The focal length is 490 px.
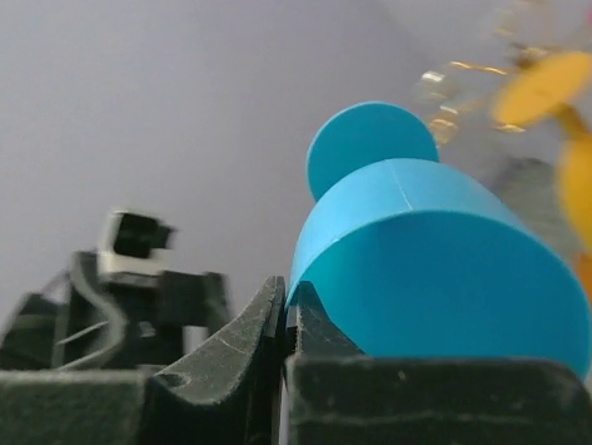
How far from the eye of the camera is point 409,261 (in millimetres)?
184

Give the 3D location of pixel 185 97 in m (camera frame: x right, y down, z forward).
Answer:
(-0.170, -0.194, 0.769)

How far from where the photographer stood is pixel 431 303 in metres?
0.181

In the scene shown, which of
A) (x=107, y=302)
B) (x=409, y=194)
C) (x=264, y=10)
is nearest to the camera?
(x=409, y=194)

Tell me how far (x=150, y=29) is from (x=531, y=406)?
0.809 m

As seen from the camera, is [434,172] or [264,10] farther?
[264,10]

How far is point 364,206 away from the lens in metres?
0.140

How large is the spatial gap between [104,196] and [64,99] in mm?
149

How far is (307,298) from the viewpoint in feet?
0.405

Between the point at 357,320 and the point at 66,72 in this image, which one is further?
the point at 66,72

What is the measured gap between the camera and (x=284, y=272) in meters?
0.837

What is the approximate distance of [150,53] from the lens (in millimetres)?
749

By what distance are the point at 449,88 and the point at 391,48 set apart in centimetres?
12.6

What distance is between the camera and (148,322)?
415 millimetres

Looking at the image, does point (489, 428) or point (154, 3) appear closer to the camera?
point (489, 428)

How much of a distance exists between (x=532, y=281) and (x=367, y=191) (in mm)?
59

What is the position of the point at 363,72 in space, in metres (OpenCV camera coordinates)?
(0.118, -0.260, 0.853)

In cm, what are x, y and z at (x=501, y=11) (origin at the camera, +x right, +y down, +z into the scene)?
(29.5, -30.2, 69.7)

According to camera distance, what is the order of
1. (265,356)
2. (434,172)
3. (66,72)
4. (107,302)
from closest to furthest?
1. (265,356)
2. (434,172)
3. (107,302)
4. (66,72)

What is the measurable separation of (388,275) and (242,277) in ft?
2.122

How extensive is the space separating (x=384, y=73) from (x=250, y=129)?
10.34 inches

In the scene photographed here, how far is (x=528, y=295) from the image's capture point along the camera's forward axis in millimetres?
154

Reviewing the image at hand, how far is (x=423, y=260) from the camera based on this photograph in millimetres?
182
